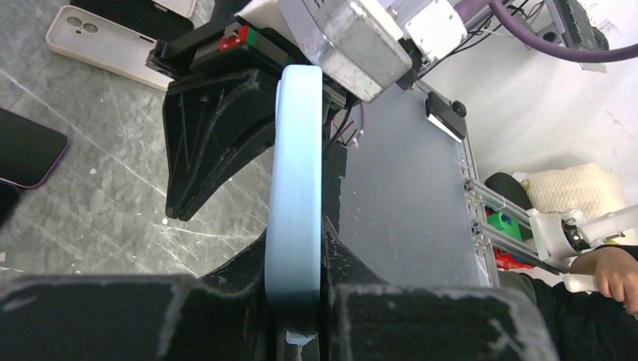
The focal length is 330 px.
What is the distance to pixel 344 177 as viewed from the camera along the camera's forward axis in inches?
22.99

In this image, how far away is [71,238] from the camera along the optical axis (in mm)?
327

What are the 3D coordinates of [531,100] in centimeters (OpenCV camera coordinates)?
(79.4, -30.6, 119.7)

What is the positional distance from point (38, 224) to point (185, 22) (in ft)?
1.198

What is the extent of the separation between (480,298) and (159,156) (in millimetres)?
440

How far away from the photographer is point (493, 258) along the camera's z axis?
0.759 m

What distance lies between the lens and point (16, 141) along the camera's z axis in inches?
12.86

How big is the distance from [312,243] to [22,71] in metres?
0.462

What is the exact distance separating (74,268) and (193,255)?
0.378 feet

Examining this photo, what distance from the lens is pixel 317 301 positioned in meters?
0.072

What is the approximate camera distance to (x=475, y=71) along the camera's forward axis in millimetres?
1076

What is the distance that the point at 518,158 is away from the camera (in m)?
1.504

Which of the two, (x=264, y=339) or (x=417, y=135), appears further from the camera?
(x=417, y=135)

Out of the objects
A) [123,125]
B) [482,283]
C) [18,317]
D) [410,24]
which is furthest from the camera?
[482,283]

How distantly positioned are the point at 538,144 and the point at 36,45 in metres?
1.661

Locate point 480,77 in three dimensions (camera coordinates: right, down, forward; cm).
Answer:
(55.2, -35.9, 109.8)

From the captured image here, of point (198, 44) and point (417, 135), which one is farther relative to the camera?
point (417, 135)

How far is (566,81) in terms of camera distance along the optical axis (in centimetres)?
110.8

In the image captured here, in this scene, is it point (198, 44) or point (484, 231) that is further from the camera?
point (484, 231)

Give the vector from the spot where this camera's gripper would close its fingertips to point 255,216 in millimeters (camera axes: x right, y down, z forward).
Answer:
(-82, 30, 306)

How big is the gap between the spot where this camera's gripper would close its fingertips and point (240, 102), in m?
0.064

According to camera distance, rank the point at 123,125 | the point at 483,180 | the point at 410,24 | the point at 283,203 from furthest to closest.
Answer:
the point at 483,180 > the point at 123,125 > the point at 410,24 > the point at 283,203

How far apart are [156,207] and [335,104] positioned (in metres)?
0.292

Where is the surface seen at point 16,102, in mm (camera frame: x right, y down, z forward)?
(-326, -86, 347)

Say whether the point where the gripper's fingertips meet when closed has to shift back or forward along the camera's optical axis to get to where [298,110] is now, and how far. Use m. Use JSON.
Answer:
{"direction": "back", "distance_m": 0.063}

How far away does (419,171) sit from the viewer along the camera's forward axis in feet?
2.415

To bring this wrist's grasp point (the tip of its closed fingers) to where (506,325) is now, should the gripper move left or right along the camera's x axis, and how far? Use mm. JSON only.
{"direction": "right", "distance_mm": 25}
